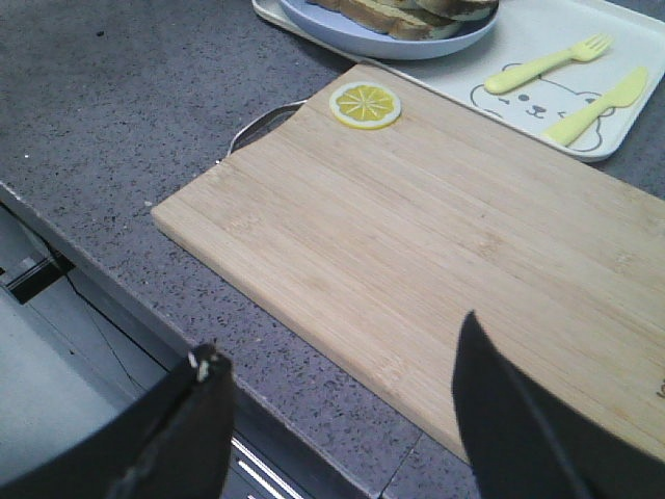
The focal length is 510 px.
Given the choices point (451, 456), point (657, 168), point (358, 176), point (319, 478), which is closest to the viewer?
point (451, 456)

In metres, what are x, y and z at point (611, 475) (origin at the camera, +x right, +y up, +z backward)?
(0.035, -0.029, -0.063)

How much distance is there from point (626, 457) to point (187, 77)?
45.6 cm

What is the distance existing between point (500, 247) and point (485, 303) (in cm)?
4.6

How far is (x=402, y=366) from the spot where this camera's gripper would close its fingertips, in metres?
0.168

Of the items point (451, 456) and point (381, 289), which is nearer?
point (451, 456)

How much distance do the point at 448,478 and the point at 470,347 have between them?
18.4 cm

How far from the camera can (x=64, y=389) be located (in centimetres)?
118.5

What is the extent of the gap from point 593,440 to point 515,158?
34.0 cm

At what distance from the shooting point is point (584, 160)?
397mm

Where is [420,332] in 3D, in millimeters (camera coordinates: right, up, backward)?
(51, -53, -289)

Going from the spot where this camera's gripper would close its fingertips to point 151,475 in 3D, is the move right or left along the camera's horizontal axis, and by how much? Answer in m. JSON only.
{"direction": "left", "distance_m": 0.028}

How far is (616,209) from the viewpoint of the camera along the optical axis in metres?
0.356

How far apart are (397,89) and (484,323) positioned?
0.223m

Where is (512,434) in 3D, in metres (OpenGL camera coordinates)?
(0.029, -0.031, -0.082)

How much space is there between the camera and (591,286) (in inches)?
12.36

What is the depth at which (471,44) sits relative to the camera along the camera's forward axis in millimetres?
467

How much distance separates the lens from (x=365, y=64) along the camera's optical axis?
45.3cm

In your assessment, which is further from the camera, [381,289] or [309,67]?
[309,67]

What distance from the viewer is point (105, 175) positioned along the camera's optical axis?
37.8 centimetres

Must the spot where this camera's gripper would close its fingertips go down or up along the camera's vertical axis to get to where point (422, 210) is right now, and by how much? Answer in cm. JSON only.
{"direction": "up", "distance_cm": 5.0}

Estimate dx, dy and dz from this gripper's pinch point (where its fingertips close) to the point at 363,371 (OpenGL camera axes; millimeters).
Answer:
(15, -40, -159)

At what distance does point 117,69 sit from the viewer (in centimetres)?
45.9

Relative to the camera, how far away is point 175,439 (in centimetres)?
8.2

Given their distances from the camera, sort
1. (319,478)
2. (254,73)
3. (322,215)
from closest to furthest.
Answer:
1. (319,478)
2. (322,215)
3. (254,73)

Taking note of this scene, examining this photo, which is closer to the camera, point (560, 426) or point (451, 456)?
point (560, 426)

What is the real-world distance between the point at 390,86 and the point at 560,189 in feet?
0.528
